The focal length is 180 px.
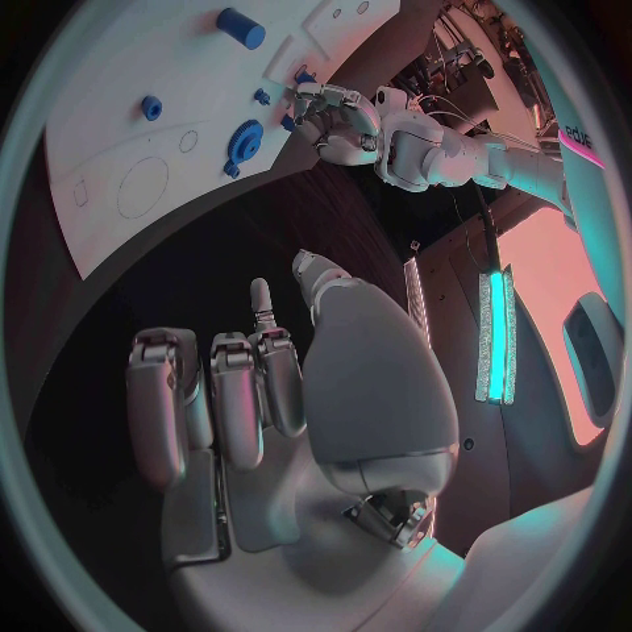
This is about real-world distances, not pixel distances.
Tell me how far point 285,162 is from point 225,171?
0.265m

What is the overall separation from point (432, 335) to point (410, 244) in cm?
142.6

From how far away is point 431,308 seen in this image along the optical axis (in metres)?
1.737

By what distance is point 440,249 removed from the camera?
209.0 centimetres

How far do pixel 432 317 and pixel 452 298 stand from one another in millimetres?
286

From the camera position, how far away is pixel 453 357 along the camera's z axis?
123.7 centimetres

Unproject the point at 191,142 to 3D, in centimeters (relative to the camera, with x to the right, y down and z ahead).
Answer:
(-13.1, -15.2, 13.2)

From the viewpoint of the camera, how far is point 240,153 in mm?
204

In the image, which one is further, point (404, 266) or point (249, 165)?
point (404, 266)

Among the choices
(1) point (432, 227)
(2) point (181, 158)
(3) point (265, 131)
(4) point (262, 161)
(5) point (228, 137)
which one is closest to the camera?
(2) point (181, 158)

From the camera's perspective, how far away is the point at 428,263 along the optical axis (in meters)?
2.166

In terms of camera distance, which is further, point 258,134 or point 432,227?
point 432,227

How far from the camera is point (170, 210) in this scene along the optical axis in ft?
0.586

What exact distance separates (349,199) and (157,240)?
2116 mm

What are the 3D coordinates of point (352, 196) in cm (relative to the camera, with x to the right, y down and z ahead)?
(51.7, -119.9, 200.8)

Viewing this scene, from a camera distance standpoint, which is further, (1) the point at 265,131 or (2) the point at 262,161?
(2) the point at 262,161

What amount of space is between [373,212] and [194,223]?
2692 mm

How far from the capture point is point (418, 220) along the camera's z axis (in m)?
2.243

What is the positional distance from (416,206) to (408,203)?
12.4 cm

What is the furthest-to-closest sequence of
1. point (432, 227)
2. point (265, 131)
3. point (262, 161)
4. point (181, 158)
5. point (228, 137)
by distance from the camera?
point (432, 227), point (262, 161), point (265, 131), point (228, 137), point (181, 158)

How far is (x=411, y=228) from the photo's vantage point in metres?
2.337

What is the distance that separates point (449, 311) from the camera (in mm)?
1501

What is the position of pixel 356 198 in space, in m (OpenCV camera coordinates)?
(0.595, -1.246, 2.106)
